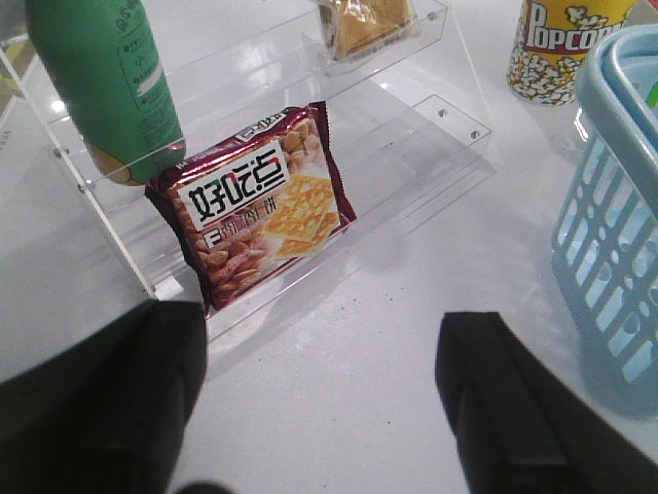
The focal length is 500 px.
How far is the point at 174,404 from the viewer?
0.284ft

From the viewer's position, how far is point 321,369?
384 mm

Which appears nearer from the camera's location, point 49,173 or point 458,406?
point 458,406

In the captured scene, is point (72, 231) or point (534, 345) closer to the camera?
point (534, 345)

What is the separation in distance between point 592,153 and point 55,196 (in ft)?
1.55

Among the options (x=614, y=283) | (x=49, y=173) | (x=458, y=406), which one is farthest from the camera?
(x=49, y=173)

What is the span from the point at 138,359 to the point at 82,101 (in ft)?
0.87

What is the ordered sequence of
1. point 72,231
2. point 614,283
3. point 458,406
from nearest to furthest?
1. point 458,406
2. point 614,283
3. point 72,231

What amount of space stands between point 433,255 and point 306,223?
12.1 centimetres

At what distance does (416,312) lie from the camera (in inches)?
16.23

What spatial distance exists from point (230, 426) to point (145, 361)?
0.977 ft

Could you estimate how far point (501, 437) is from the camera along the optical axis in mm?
74

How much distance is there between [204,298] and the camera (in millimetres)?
391

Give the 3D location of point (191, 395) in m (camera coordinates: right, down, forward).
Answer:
(-0.028, 0.034, 0.102)

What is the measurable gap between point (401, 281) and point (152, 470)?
365 millimetres

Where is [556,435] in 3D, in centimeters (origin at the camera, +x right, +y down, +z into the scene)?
(3.3, 3.1, 7.4)

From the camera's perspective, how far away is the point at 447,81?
0.60 m

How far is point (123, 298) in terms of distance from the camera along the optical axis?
426 mm

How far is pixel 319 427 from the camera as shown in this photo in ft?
1.18

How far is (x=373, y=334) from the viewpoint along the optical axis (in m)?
0.40

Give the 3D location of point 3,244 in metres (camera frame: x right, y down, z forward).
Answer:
(-0.297, 0.018, 0.463)

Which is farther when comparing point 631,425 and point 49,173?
point 49,173

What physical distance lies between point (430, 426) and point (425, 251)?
0.15m
